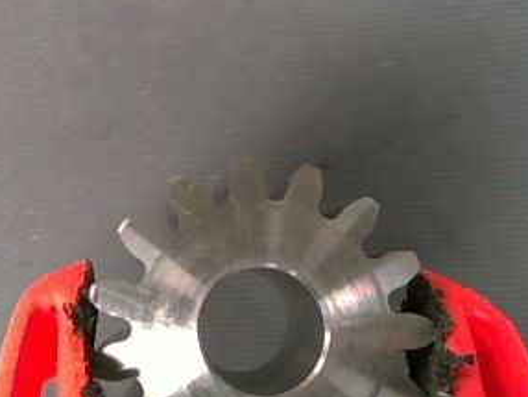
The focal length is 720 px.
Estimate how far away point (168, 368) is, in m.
0.081
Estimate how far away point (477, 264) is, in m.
0.130
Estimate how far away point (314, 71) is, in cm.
13.5
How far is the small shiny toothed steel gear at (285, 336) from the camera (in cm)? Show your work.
Actual span: about 3.4 cm
Edge pixels: (110, 371), (402, 314)
Span in pixels = sqrt((402 - 110)^2 + (371 - 314)^2) = 298 px
Distance = focal length * actual span / span in pixels = 720 * 3.4 / 298 = 8.2 cm
